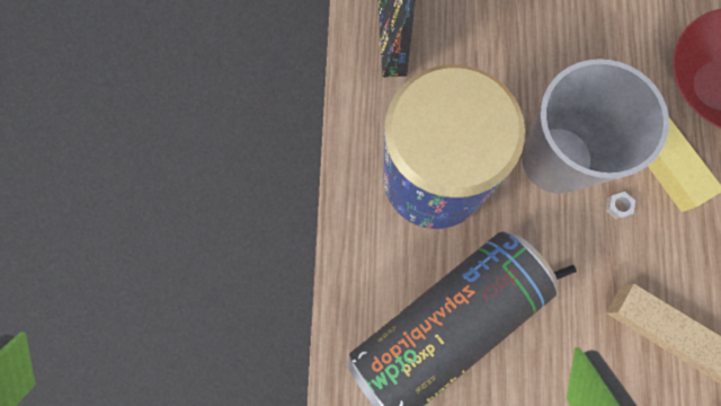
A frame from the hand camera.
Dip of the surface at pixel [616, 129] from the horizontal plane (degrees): 82
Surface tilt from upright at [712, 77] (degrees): 90
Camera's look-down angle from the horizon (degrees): 78
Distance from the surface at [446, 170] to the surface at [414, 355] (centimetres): 11.2
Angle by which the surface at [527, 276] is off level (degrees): 9
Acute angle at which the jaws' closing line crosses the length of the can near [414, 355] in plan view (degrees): 40
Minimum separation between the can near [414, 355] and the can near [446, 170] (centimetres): 2.0
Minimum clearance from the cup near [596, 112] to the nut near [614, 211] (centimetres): 1.7
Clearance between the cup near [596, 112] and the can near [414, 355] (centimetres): 4.3
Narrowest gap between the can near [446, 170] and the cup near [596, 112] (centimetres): 1.7
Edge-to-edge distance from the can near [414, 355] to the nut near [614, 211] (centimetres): 7.1
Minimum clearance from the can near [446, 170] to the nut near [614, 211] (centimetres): 8.5
